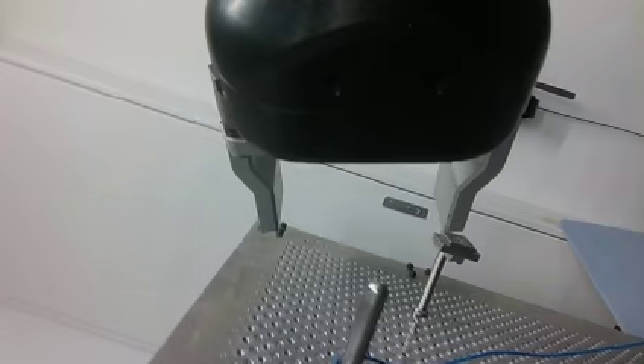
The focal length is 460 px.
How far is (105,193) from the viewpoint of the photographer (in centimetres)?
124.8

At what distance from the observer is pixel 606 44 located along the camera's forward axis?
1.276m

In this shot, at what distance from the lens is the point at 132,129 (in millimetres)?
1200

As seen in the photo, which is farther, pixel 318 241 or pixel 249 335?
pixel 318 241

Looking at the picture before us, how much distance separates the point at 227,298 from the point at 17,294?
1.181 m

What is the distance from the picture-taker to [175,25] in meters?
1.392

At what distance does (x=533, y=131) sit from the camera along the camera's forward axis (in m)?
1.338

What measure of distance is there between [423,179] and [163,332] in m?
0.863

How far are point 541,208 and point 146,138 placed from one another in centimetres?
113.7

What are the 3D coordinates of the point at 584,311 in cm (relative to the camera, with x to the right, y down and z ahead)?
(67.8, 30.5, 122.3)

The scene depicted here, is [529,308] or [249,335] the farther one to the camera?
[529,308]

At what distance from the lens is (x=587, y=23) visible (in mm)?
1267

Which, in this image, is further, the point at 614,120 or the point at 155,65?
the point at 155,65

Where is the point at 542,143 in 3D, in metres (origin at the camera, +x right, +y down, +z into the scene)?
(0.626, -0.154, 1.345)

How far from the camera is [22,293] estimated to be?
1.339 meters

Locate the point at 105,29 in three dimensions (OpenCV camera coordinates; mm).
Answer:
(-674, -508, 1408)

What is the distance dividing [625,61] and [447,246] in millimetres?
1119

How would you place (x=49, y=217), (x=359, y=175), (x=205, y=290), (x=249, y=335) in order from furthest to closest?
(x=49, y=217)
(x=359, y=175)
(x=205, y=290)
(x=249, y=335)

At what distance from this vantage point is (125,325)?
1.343m

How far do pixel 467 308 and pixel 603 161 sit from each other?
3.168 feet

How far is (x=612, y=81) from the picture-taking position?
4.259 feet

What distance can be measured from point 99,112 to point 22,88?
0.213 m

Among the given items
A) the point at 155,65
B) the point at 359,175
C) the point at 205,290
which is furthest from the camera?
the point at 155,65
